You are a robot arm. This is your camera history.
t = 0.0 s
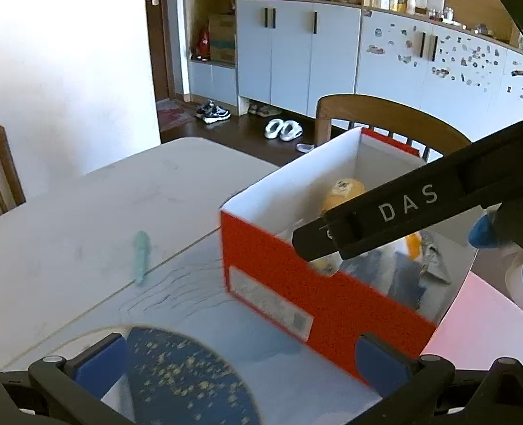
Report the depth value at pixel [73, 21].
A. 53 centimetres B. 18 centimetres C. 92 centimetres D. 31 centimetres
C

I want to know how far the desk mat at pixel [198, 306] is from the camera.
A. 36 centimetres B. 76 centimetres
A

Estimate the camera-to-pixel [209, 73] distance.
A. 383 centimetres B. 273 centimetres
B

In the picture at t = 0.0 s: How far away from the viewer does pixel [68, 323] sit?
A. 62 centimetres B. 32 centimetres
B

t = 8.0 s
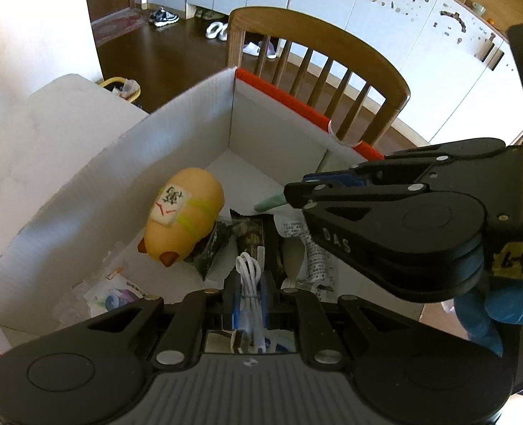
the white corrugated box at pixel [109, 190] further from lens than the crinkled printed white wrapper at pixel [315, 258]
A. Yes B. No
B

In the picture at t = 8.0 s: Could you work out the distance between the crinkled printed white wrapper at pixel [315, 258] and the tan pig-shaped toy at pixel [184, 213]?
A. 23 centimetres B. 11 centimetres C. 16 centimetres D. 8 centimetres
B

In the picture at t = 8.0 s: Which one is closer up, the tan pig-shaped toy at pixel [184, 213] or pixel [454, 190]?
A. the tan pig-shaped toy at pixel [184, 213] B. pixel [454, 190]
B

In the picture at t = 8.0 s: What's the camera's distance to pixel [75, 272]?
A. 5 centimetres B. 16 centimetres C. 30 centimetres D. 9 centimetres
B

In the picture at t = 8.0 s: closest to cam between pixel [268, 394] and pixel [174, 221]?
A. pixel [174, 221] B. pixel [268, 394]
B

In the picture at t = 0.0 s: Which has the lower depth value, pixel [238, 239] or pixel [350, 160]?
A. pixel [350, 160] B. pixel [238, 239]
B

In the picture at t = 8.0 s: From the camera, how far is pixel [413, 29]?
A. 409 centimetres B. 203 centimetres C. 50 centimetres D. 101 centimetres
D

